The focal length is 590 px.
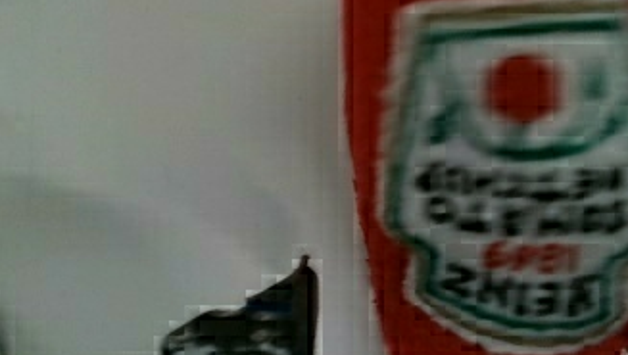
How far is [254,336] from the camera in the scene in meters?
0.116

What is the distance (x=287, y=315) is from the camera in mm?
125

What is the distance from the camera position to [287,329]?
4.67 inches

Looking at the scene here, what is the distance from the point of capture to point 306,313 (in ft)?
0.425

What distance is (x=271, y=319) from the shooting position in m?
0.123
